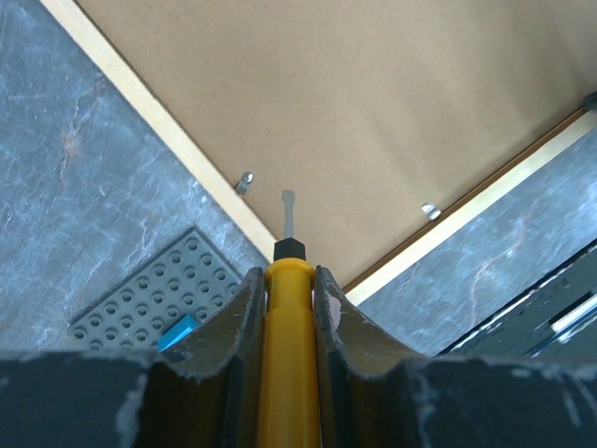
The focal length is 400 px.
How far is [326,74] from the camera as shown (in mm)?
278

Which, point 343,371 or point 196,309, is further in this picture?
point 196,309

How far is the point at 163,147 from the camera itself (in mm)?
284

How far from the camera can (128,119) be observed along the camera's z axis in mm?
275

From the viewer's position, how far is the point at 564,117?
31.4 cm

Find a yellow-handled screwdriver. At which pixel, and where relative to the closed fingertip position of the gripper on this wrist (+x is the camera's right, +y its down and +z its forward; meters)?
[289, 355], offset (0.001, 0.014, -0.049)

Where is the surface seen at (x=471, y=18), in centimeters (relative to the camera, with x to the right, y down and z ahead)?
(12.1, -14.4, 28.1)

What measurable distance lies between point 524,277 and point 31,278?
0.410m

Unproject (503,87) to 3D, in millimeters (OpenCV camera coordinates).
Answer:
(152, -102, 299)

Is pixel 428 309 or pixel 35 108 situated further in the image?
pixel 428 309

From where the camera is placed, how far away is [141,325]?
311 millimetres

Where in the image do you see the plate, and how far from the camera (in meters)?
(164, 289), 0.307 meters

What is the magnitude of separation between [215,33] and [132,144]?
0.309ft

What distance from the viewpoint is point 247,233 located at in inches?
11.54

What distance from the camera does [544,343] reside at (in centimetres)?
38.8

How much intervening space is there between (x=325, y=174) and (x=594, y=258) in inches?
10.65

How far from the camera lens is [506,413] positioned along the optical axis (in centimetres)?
3.1

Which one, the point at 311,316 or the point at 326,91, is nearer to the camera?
the point at 311,316

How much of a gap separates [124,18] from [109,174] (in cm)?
10.2
